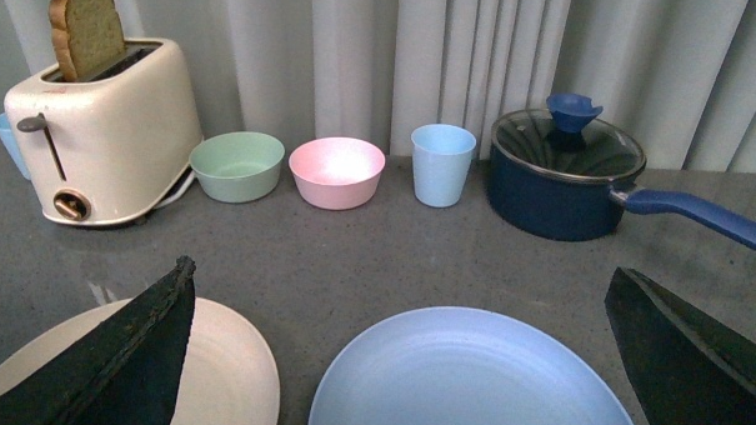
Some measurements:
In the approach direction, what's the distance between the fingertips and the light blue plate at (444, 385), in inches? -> 6.8 inches
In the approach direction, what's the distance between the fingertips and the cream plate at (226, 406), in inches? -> 5.9 inches
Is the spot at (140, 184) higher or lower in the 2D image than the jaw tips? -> higher
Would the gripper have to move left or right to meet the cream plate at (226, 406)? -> left
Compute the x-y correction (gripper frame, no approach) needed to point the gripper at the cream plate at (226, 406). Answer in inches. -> 4.1 inches left, then 10.3 inches down
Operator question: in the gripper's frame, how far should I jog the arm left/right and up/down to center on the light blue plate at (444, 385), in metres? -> 0.059 metres right, then 0.268 metres down
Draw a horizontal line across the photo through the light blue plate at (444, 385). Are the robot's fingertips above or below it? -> above
